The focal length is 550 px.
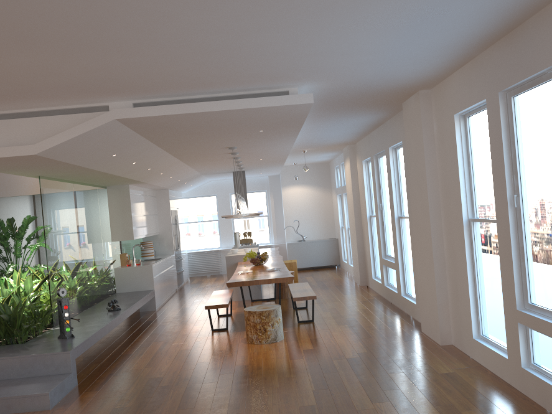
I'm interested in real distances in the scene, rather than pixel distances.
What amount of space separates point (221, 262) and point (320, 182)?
342cm

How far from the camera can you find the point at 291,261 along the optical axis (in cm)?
1239

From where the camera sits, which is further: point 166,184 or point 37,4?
point 166,184

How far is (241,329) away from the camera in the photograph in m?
7.52

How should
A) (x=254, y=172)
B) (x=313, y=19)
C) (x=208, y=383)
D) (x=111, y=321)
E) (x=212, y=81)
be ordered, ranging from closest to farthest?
(x=313, y=19) → (x=212, y=81) → (x=208, y=383) → (x=111, y=321) → (x=254, y=172)

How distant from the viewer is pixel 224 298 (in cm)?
792

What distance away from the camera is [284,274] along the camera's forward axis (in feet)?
24.4

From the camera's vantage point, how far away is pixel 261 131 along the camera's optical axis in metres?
6.50

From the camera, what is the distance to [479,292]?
16.9 ft

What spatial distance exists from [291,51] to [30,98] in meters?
2.30

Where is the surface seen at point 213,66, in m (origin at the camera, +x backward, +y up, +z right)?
(-4.19, 1.06, -0.48)

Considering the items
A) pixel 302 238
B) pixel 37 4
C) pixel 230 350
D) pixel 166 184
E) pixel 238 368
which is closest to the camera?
pixel 37 4

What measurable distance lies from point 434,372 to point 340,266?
30.2 ft

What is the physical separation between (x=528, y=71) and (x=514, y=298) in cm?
170

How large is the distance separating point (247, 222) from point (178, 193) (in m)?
2.19

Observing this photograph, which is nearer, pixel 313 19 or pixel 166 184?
pixel 313 19

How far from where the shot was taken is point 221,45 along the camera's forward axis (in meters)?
3.69

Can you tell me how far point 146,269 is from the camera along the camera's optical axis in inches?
385

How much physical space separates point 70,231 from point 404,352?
4.85m

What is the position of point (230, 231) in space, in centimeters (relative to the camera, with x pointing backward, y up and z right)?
(-1492, -67, -123)

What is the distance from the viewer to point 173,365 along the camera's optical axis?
19.6 ft

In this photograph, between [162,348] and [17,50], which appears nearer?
[17,50]

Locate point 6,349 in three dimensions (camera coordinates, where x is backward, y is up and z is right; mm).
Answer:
(-5810, -1500, -2836)
